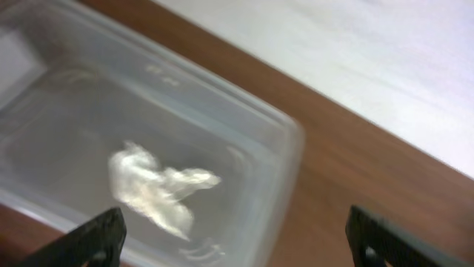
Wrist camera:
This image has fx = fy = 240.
Operator: whats the distance gripper tips -> the small crinkled silvery scrap
[inches] Round it.
Robot: My estimate: 8 inches.
